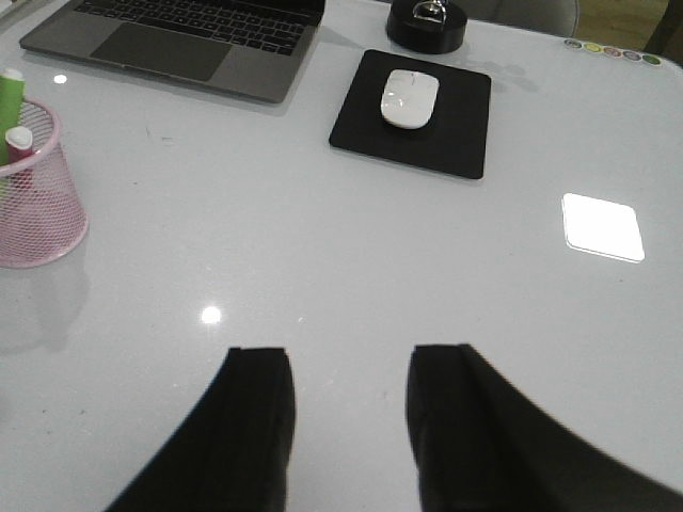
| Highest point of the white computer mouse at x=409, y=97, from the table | 24 millimetres |
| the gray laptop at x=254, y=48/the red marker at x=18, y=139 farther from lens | The gray laptop |
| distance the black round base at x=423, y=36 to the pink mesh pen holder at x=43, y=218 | 499 millimetres |
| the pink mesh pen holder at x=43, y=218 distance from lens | 391 millimetres |
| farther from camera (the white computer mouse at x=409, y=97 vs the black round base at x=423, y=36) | The black round base |
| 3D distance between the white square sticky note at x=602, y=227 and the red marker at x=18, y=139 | 501 millimetres |
